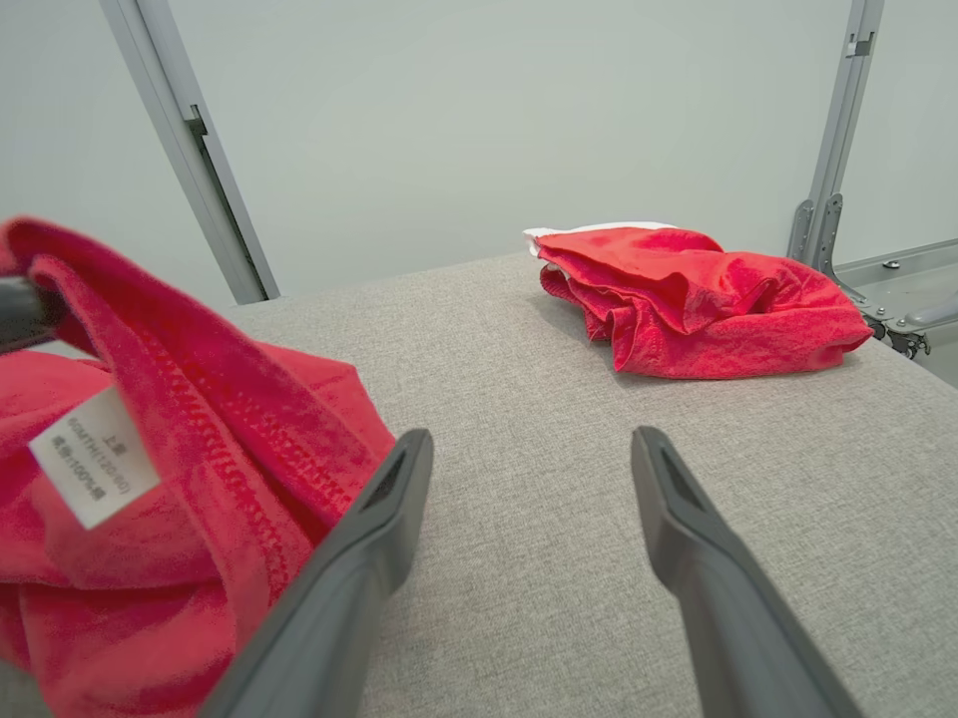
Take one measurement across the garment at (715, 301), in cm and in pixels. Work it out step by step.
True span ≈ 17.3 cm
Edge pixels: (561, 298), (851, 304)
Span in the image = sqrt((851 - 561)^2 + (304 - 298)^2) = 290 px
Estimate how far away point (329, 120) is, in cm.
66.4
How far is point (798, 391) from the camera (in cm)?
27.3
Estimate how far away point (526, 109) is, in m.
0.725
